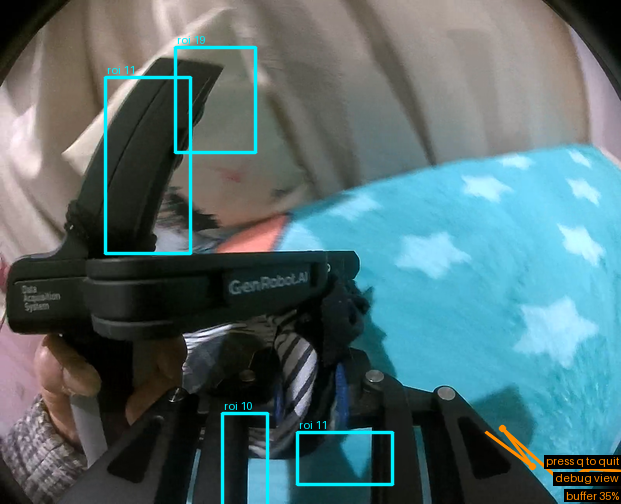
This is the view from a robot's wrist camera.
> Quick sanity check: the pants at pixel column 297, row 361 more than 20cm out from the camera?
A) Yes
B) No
B
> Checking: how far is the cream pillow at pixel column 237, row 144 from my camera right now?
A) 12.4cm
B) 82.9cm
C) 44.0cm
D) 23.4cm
D
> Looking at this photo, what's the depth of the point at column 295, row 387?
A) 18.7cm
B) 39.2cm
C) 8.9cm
C
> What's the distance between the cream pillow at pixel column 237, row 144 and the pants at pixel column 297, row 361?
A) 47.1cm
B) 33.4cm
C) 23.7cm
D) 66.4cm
C
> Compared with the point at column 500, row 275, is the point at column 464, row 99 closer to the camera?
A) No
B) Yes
A
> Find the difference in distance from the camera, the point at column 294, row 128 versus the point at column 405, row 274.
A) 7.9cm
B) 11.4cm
A
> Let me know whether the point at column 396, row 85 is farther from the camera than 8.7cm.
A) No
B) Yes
B
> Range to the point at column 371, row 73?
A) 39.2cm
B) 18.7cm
B
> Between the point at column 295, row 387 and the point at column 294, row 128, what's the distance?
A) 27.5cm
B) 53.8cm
A
